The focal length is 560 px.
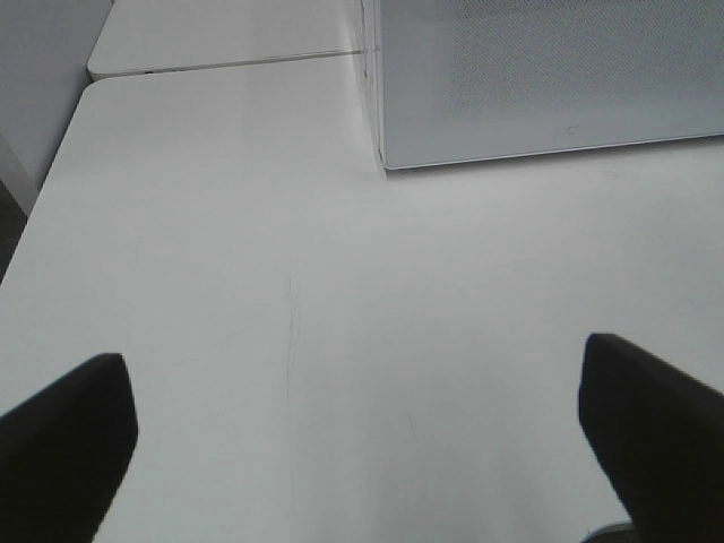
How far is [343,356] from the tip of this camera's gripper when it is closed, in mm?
306

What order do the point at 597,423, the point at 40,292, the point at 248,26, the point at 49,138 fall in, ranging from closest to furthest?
1. the point at 597,423
2. the point at 40,292
3. the point at 49,138
4. the point at 248,26

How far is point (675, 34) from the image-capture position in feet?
1.51

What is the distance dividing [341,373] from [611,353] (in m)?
0.32

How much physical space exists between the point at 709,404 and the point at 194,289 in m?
0.44

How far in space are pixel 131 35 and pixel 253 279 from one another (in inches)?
20.96

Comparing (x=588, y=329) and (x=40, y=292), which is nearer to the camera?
(x=588, y=329)

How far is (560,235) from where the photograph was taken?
486 millimetres

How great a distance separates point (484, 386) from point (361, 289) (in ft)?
0.42

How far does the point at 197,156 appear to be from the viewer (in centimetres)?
60.3

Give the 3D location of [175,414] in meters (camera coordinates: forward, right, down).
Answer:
(0.400, -0.131, 0.119)

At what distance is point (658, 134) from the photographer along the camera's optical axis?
53.8 centimetres

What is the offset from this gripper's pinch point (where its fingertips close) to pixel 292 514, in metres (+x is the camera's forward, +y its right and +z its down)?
(0.227, -0.042, 0.134)

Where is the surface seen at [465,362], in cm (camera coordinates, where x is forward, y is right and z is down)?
(41.1, 7.8, 8.5)

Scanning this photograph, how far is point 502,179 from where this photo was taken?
540mm

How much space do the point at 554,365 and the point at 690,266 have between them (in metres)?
0.15

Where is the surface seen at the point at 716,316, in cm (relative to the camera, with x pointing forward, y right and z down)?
(42.1, 26.6, 5.2)

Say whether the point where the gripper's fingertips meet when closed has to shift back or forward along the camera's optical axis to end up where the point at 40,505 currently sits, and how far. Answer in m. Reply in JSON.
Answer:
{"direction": "back", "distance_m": 0.033}

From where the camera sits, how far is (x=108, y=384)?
0.359ft

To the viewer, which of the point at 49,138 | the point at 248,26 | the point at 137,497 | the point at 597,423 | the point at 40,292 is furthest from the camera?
the point at 248,26

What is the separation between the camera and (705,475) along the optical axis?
83mm

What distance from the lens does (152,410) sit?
403mm

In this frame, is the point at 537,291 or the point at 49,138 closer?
the point at 537,291

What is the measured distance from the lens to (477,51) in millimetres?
458

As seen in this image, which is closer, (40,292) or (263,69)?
(40,292)

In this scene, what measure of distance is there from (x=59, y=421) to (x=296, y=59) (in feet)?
2.28

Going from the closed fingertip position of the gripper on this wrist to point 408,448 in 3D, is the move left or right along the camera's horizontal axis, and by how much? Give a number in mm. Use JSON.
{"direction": "right", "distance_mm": 33}
